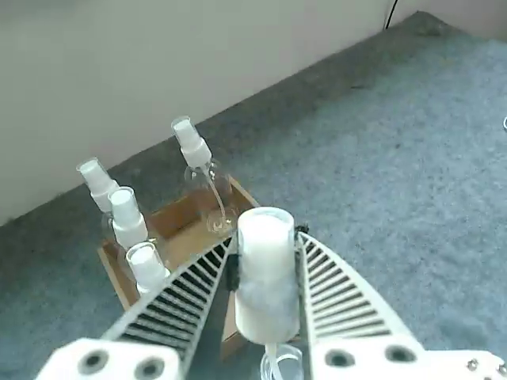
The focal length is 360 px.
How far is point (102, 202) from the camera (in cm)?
27.9
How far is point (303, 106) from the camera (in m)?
0.523
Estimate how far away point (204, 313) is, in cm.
9.7
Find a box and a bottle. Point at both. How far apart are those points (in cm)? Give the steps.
Box: at (177, 221), depth ≈ 38.9 cm
Bottle: at (208, 182), depth ≈ 33.2 cm
Offset in the image plane ≈ 5.8 cm
Depth offset = 38.9 − 33.2 = 5.7 cm
Distance = √(offset in the image plane² + depth offset²) = √(5.8² + 5.7²) = 8.1 cm
